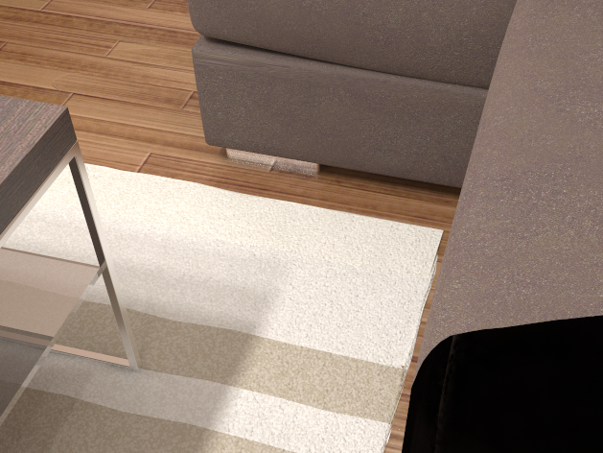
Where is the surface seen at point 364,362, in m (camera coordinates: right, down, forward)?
(0.11, 0.24, 1.52)

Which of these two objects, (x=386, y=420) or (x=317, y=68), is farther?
(x=317, y=68)

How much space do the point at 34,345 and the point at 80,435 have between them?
0.87ft

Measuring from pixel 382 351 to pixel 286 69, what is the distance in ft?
1.96

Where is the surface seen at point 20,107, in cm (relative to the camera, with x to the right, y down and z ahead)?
(-37, -15, 116)

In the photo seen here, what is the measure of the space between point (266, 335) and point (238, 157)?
536 millimetres

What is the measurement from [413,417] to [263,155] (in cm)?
106

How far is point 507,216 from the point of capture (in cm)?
97

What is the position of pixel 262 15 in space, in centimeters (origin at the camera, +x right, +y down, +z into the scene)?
(-7, -40, 164)

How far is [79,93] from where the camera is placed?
219 centimetres

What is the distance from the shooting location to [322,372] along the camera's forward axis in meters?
1.50

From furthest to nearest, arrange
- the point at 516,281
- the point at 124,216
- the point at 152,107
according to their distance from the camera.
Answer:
the point at 152,107
the point at 124,216
the point at 516,281

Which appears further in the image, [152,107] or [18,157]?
[152,107]

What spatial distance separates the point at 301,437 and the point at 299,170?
2.32ft

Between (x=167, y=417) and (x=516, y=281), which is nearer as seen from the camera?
(x=516, y=281)

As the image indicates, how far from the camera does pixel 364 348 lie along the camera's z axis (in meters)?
1.54

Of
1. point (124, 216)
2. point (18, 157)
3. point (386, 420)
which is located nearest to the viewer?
point (18, 157)

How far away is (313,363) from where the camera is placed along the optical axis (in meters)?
1.52

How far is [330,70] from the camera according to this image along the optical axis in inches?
66.5

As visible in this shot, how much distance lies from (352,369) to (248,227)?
1.40 feet

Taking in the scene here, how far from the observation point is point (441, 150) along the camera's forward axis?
173 cm

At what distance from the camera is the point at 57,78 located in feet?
7.35

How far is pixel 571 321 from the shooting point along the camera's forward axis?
1182mm
